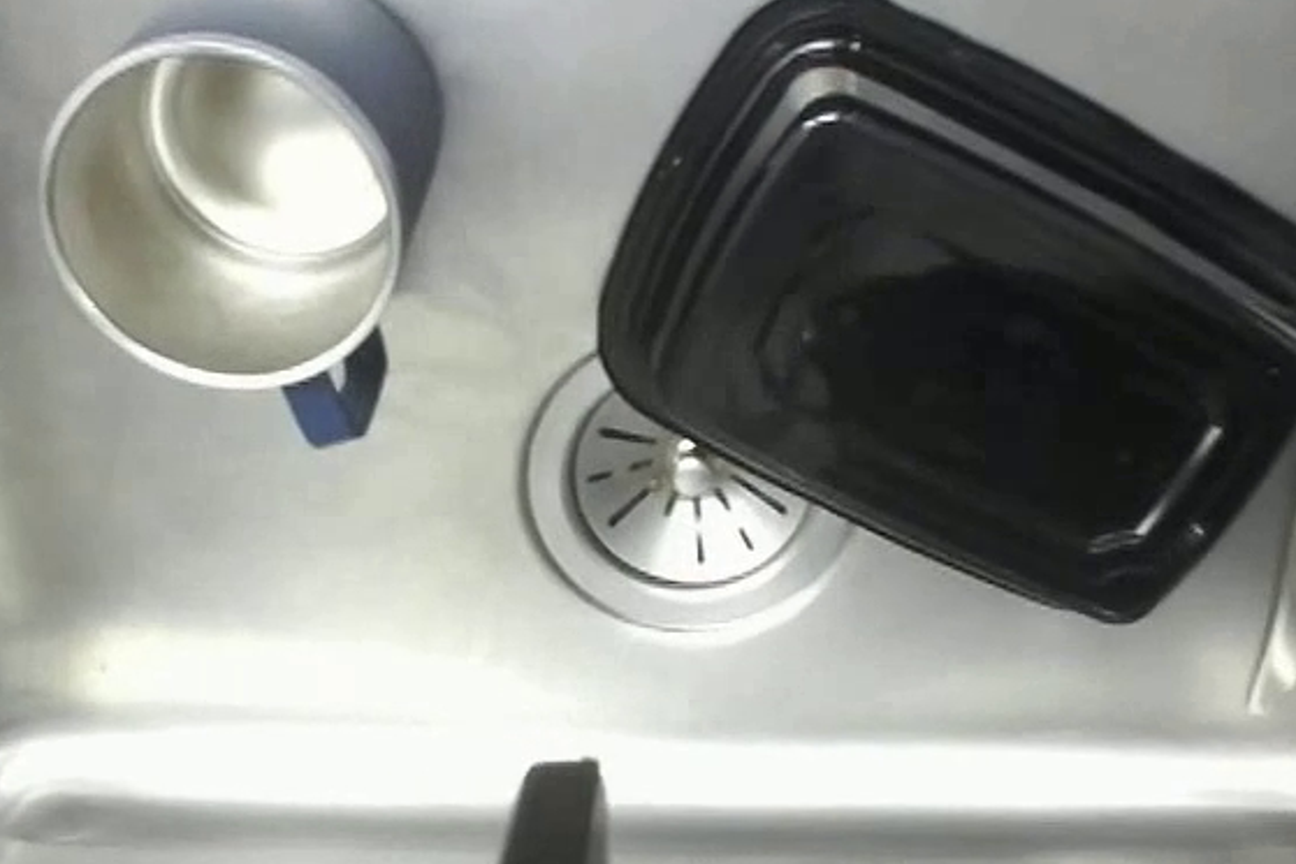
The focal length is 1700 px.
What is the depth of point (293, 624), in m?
0.596
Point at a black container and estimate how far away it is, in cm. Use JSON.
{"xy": [963, 311], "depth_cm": 48.5}
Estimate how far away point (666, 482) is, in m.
0.568
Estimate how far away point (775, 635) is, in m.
0.600
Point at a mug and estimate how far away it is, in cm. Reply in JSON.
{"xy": [242, 142], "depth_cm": 50.8}
